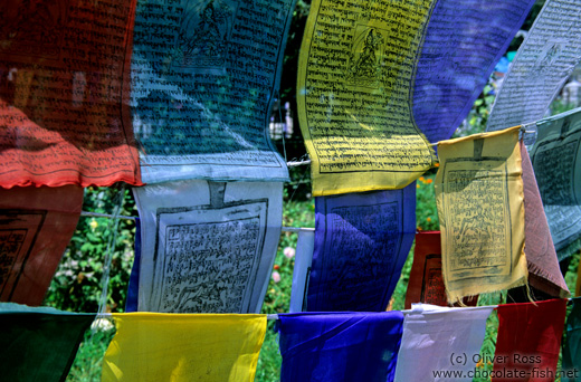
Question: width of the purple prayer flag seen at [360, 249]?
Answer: 0.5 feet

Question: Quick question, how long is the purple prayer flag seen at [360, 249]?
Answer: 0.9 feet

